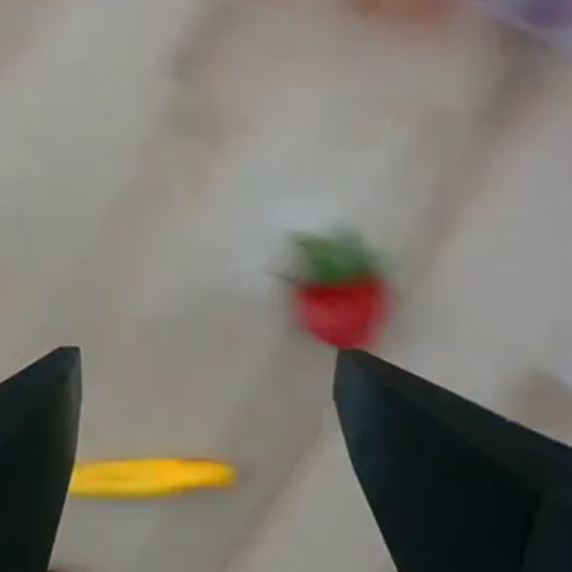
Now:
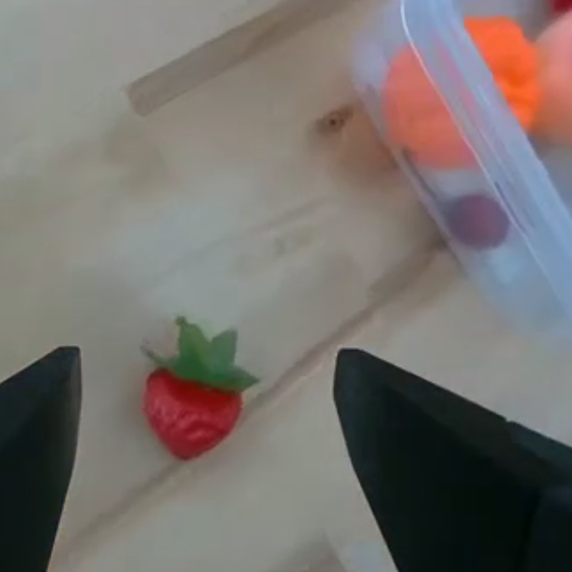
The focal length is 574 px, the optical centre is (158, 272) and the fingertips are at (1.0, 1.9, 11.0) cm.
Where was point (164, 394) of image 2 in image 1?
[312, 304]
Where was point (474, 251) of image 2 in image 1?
[568, 27]
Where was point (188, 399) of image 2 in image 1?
[333, 300]
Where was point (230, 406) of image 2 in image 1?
[373, 290]
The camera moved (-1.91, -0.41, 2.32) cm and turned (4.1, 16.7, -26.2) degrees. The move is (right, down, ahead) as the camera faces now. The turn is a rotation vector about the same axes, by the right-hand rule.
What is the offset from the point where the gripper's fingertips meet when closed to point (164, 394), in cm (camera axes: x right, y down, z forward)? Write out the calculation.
Same point in image 1: (312, 304)
Lens distortion: small
Without the rotation = (312, 304) rotated by (-4.1, -16.7, 26.2) degrees = (109, 369)
Shift in x = 109 - 164 = -55 px
Pixels from centre = 109 - 158 = -49 px
Depth = (focal length · move right - pixels from centre · move ahead) / shift = (574 · (-1.91) - (-49) · 2.32) / (-55) = (-1096.34 - (-113.68)) / (-55) = -982.66 / (-55) = 17.9 cm
Right of the camera = (x - centre x) · depth / focal length = (164 - 158) · 17.9 / 574 = 0.2 cm
Down from the camera = (y - centre y) · depth / focal length = (394 - 272) · 17.9 / 574 = 3.8 cm
Offset = (right, down, depth) - fingertips = (0.2, 3.8, 17.9) - (1.0, 1.9, 11.0) = (-0.8, 1.9, 6.9) cm
Is that point where the fingertips would close? no
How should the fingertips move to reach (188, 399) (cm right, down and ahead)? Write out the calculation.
Same point in image 1: (333, 300)
Lens distortion: small
Without the rotation = (333, 300) rotated by (-4.1, -16.7, 26.2) degrees = (129, 374)
Shift in x = 129 - 188 = -59 px
Pixels from centre = 129 - 158 = -29 px
Depth = (focal length · move right - pixels from centre · move ahead) / shift = (574 · (-1.91) - (-29) · 2.32) / (-59) = (-1096.34 - (-67.28)) / (-59) = -1029.06 / (-59) = 17.4 cm
Right of the camera = (x - centre x) · depth / focal length = (188 - 158) · 17.4 / 574 = 0.9 cm
Down from the camera = (y - centre y) · depth / focal length = (399 - 272) · 17.4 / 574 = 3.8 cm
Offset = (right, down, depth) - fingertips = (0.9, 3.8, 17.4) - (1.0, 1.9, 11.0) = (-0.1, 1.9, 6.4) cm
Is that point where the fingertips would close? no
